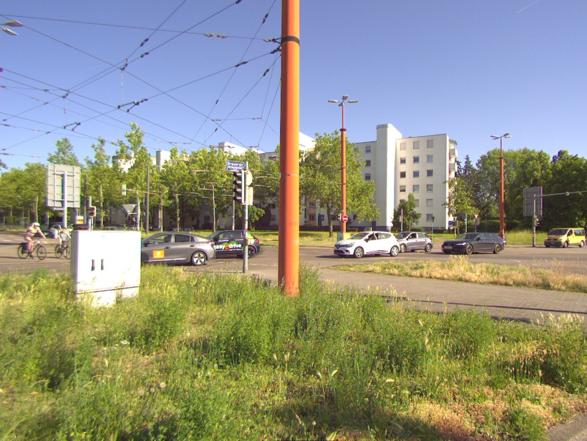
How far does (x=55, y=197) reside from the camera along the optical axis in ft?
98.7

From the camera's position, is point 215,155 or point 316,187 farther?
point 215,155

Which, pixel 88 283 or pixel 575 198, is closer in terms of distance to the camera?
pixel 88 283

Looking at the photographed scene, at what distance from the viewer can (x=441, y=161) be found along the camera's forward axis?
225 feet

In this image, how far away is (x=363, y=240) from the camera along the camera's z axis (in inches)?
785

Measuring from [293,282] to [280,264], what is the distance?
460mm

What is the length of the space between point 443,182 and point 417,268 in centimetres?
6192

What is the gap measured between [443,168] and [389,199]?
11.5 metres

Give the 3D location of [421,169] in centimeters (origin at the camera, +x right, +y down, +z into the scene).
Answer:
(2532, -960, 7039)

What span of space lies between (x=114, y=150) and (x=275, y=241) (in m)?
45.0

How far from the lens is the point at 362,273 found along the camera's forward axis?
38.3ft

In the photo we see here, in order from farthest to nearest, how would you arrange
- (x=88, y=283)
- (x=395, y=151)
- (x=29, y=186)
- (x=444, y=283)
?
(x=395, y=151)
(x=29, y=186)
(x=444, y=283)
(x=88, y=283)

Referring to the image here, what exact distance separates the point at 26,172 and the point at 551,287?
7468 cm

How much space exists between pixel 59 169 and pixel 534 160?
266 feet

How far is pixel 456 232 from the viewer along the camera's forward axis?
57178mm

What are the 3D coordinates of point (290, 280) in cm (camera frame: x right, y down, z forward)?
(-5, 120, 758)

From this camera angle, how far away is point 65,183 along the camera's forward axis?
30.6m

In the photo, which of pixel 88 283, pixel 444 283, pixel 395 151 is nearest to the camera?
pixel 88 283

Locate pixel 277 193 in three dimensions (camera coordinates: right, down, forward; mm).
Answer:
(-323, -544, 7654)

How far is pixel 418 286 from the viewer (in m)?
9.30

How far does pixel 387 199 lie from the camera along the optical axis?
2750 inches

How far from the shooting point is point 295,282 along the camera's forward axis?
24.9ft

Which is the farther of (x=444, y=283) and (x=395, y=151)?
(x=395, y=151)
